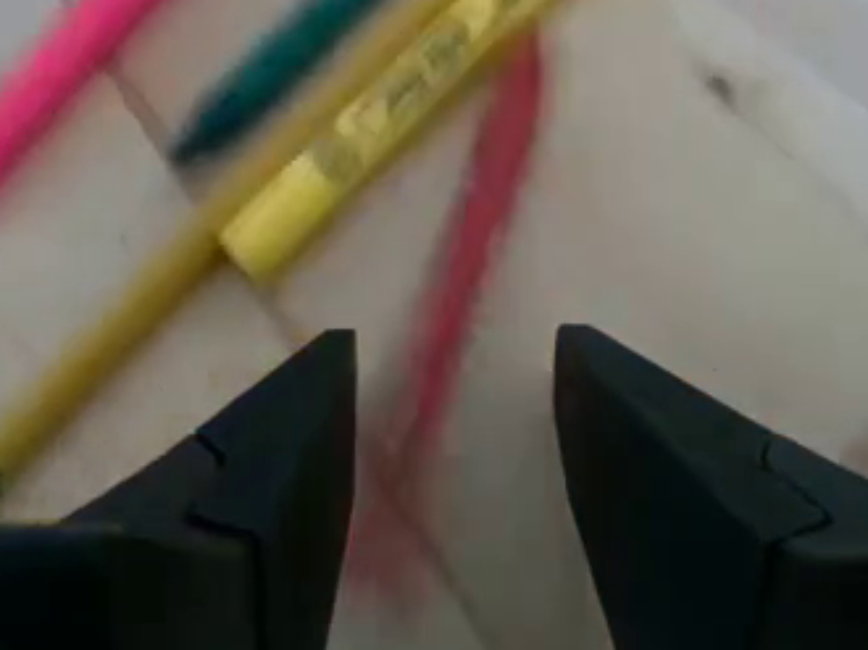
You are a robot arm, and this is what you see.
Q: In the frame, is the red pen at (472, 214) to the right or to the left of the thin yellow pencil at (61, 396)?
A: right
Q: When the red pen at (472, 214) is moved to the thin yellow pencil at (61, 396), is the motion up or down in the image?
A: down
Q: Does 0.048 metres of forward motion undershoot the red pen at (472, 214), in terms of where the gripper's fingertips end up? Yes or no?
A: no
